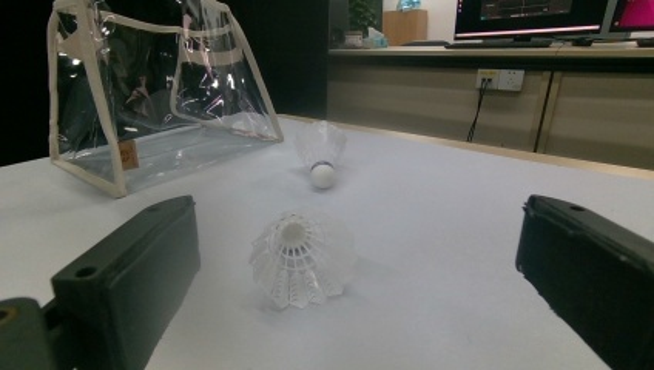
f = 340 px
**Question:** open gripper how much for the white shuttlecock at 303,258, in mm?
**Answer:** 63mm

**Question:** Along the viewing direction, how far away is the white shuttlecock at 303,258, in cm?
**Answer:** 20.6cm

